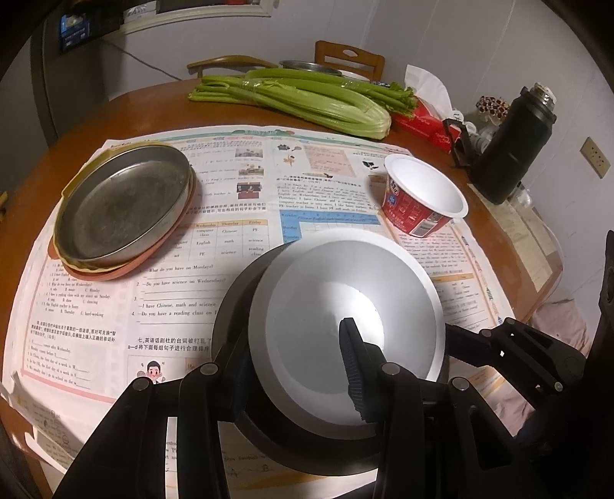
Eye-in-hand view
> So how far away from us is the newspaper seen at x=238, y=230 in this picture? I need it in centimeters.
approximately 19.9cm
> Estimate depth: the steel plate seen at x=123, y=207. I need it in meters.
approximately 0.163m
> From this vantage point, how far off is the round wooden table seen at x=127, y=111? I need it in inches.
approximately 12.9in
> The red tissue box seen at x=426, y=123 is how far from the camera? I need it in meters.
approximately 0.403m
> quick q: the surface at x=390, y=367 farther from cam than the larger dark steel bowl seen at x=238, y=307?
no
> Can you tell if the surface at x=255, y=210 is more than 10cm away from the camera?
yes
